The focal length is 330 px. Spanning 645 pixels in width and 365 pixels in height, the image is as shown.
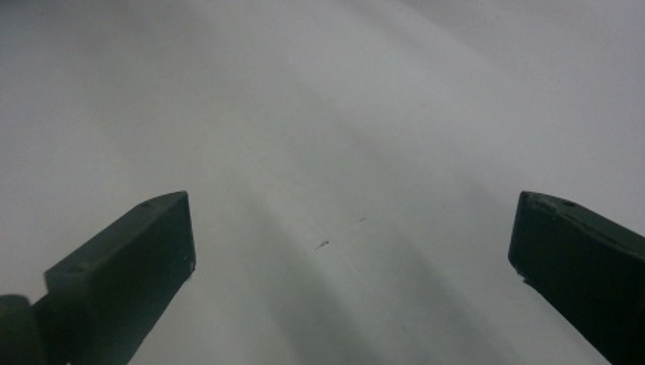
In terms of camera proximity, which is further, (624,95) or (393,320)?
(624,95)

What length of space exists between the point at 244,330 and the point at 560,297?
0.10m

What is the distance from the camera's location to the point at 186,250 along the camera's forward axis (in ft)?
0.29

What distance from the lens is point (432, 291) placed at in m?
0.12

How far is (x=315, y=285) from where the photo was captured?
0.13 meters

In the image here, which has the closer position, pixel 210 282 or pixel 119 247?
pixel 119 247

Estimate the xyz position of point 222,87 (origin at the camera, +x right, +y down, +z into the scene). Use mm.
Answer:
(-51, -49, 171)

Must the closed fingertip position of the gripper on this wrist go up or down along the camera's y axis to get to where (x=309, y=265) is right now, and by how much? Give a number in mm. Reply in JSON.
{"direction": "down", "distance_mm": 26}

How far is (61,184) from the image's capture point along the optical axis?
0.15 metres

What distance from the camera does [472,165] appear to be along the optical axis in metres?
0.14

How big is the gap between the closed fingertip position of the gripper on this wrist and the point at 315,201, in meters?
0.03

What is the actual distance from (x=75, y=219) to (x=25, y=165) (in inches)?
1.81

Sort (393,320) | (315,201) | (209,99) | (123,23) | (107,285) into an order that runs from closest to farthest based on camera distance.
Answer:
(107,285)
(393,320)
(315,201)
(209,99)
(123,23)

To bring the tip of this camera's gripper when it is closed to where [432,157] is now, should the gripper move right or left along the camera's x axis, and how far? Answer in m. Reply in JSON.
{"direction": "right", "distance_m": 0.040}

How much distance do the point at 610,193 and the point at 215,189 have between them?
0.16 meters

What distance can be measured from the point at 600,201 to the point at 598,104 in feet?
0.16

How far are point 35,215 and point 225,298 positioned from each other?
0.329ft

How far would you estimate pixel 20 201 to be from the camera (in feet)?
0.50

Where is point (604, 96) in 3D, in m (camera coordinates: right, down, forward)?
(0.129, -0.039, 0.149)

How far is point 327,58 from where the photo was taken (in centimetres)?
17.3

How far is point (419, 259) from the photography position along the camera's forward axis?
0.13 meters

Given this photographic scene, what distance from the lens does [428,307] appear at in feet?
0.39

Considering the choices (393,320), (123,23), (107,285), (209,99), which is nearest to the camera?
(107,285)

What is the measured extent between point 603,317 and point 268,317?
0.10m

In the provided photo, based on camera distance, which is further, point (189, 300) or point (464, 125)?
point (464, 125)

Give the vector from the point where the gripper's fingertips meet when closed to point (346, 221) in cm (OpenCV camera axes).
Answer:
(0.1, 1.0, 2.4)

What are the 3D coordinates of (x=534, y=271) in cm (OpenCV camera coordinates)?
(5.4, 2.3, 8.3)
